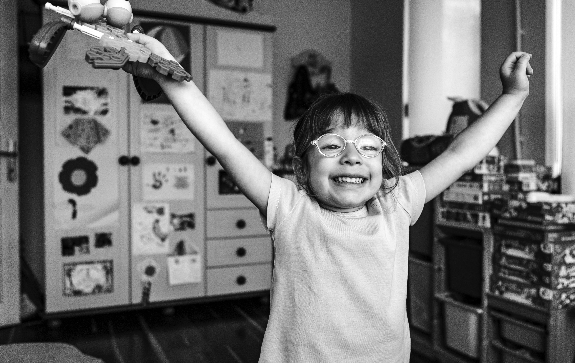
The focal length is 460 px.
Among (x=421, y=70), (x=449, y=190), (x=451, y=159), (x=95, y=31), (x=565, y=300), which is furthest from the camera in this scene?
(x=421, y=70)

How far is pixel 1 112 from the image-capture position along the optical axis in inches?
97.1

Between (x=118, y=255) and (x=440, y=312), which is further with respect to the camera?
(x=118, y=255)

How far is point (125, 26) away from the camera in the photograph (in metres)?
2.43

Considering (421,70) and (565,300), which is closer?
(565,300)

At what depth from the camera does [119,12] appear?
656mm

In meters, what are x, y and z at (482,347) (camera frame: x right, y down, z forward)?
(0.76, 0.65, 1.79)

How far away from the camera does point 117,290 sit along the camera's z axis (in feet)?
8.63

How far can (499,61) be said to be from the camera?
2465mm

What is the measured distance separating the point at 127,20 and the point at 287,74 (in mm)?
3035

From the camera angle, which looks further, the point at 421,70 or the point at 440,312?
the point at 421,70

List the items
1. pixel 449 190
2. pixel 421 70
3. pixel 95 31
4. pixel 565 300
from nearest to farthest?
pixel 95 31
pixel 565 300
pixel 449 190
pixel 421 70

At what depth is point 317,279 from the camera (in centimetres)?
79

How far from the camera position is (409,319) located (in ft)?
7.41

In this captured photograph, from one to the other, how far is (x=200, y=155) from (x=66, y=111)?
2.53 ft

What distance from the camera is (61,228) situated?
2.52 meters

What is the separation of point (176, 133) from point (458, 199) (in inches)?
64.3

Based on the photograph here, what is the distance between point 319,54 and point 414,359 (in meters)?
2.47

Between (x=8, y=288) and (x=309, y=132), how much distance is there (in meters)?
2.32

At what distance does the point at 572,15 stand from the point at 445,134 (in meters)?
0.65

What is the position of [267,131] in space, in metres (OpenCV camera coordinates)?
(-0.13, -0.32, 2.94)

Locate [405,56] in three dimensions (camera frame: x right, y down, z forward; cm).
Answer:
(84, -89, 328)

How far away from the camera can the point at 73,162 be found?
2.53 meters
